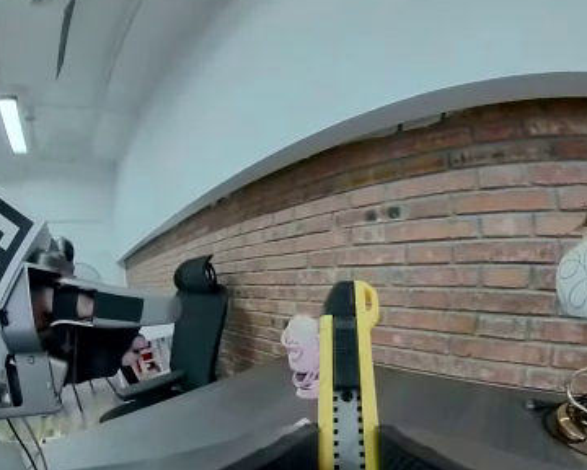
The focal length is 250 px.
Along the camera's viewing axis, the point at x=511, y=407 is 28cm out.
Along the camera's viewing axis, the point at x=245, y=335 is 113cm out.
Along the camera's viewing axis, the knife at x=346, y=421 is 9cm out.
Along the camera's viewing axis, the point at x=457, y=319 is 48cm out.
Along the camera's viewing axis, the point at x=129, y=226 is 250cm out.
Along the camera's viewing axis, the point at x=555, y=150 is 36cm out.
